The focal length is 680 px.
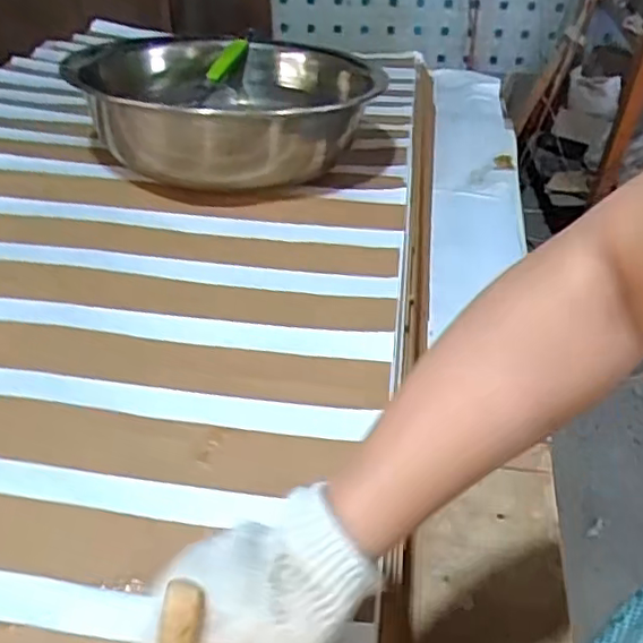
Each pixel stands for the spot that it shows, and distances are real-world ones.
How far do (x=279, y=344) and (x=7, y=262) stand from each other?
12.11 inches

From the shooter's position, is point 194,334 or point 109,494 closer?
point 109,494

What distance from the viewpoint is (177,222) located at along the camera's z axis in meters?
0.77

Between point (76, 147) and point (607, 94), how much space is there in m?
1.50

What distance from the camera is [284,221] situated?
2.519ft

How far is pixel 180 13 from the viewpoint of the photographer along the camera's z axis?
81.34 inches

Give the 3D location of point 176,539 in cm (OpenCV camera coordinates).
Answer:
(-10.5, 15.8, 49.3)

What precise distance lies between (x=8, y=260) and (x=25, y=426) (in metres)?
0.23

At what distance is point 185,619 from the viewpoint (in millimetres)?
239

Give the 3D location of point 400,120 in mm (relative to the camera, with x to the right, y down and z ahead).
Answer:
(121, -309, 1049)

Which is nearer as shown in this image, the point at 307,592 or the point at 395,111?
the point at 307,592

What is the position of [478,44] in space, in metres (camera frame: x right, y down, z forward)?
(0.479, -0.846, 2.082)

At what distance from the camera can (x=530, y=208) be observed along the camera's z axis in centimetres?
208.0

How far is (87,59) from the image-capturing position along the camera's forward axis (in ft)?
2.70

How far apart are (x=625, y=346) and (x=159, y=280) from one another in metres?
0.48

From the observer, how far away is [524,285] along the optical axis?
1.113ft

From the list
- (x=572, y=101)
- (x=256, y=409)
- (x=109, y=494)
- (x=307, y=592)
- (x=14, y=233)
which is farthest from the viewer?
(x=572, y=101)

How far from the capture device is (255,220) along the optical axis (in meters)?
0.77

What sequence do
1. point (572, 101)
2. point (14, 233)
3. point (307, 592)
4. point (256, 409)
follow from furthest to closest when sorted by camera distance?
1. point (572, 101)
2. point (14, 233)
3. point (256, 409)
4. point (307, 592)

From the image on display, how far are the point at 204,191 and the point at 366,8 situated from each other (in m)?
1.41

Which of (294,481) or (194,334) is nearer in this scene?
(294,481)

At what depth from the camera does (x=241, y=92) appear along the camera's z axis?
0.99m

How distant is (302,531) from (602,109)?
1.85m
